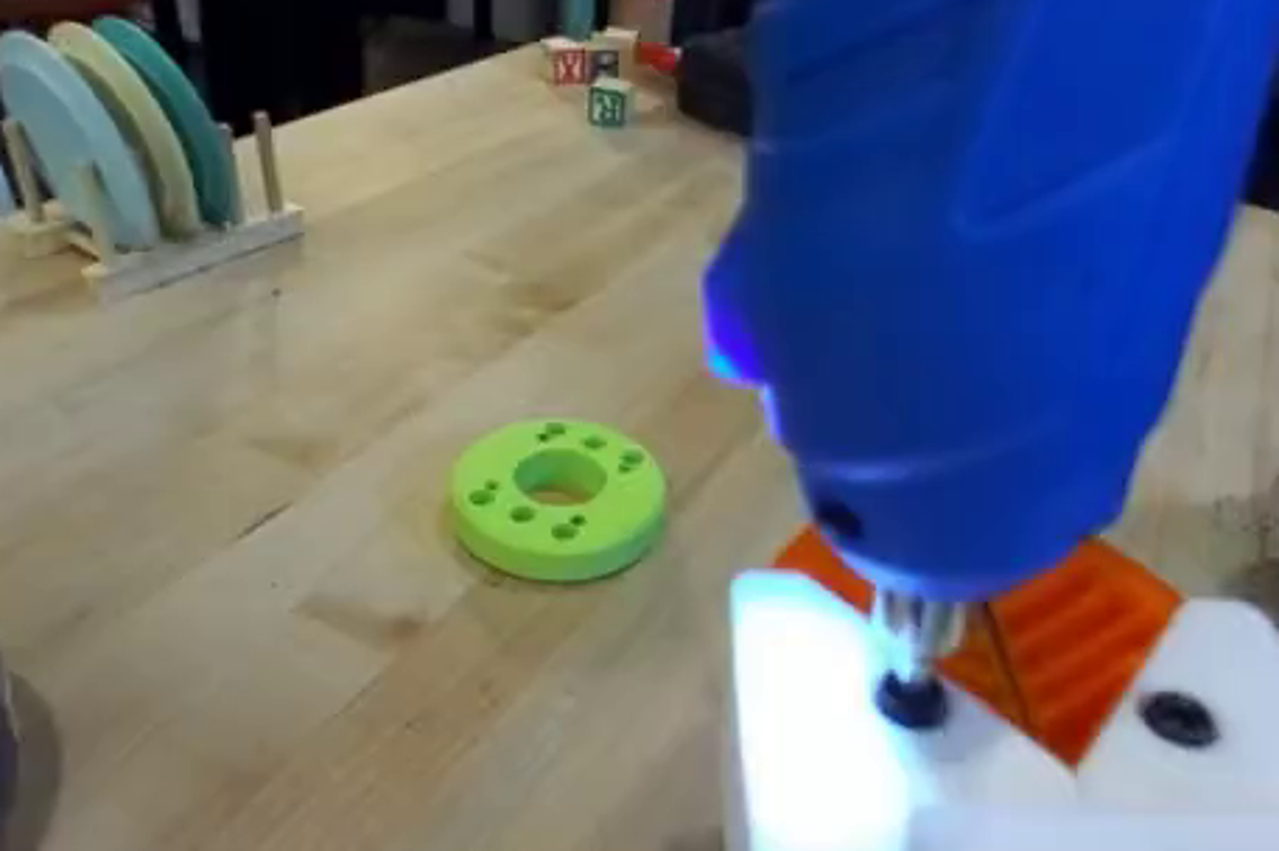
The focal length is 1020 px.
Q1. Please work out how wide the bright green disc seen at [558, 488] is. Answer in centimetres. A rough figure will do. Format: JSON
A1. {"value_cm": 9}

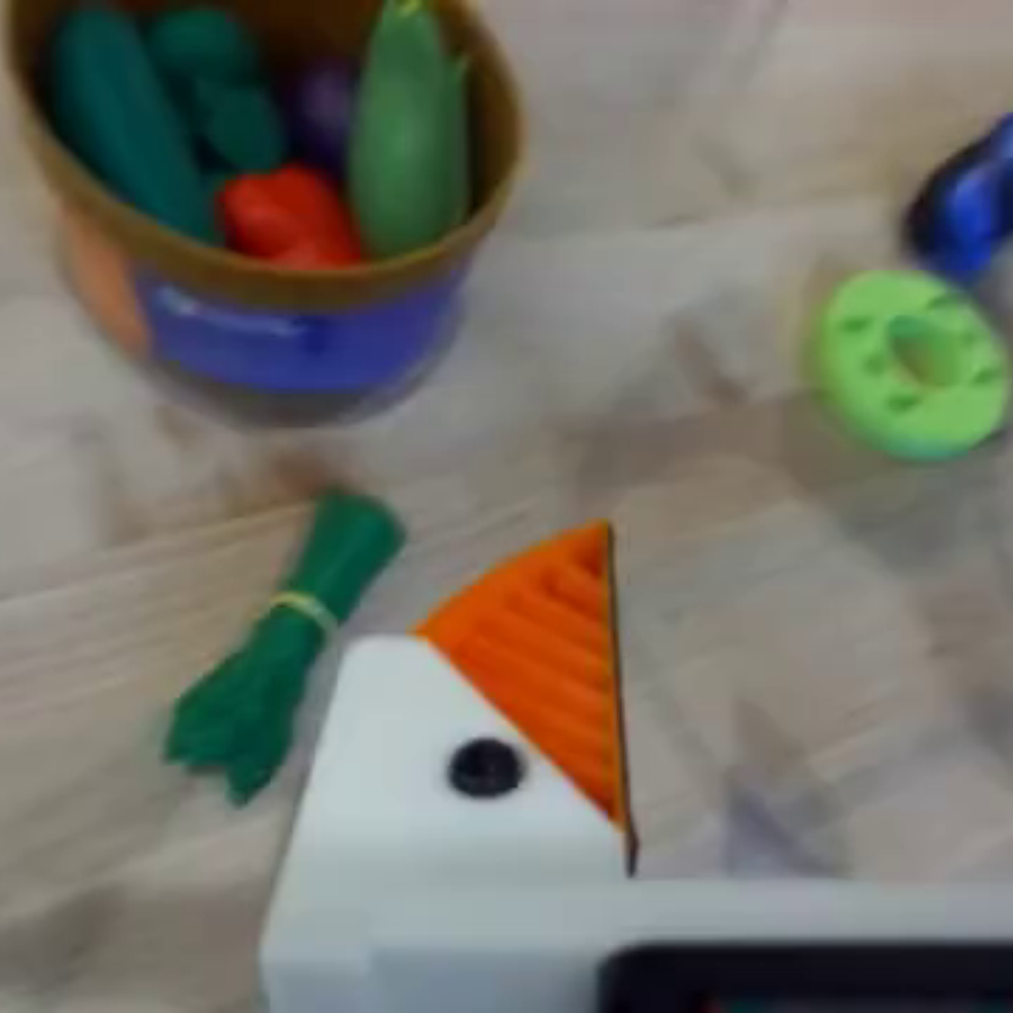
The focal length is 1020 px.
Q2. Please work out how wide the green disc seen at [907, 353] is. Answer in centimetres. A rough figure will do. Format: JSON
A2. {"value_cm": 9}

